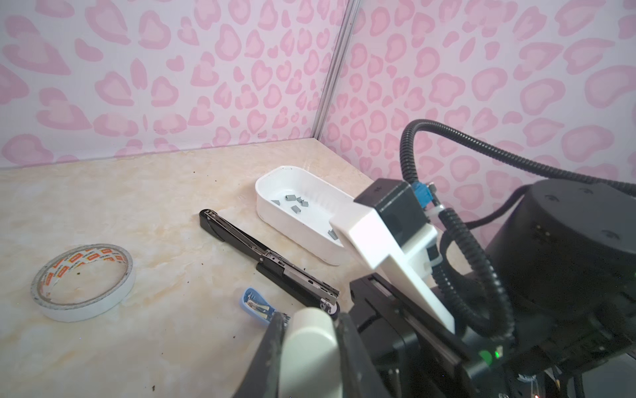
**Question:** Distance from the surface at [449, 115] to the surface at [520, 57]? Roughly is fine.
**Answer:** About 173 mm, straight-line.

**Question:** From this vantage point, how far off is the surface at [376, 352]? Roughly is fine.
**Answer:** About 128 mm.

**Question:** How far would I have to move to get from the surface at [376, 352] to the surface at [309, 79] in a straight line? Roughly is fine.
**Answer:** Straight line: 814 mm.

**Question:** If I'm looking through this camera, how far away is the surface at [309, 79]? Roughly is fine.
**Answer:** Around 788 mm.

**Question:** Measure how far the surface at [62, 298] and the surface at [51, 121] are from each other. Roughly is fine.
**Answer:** It comes to 342 mm.

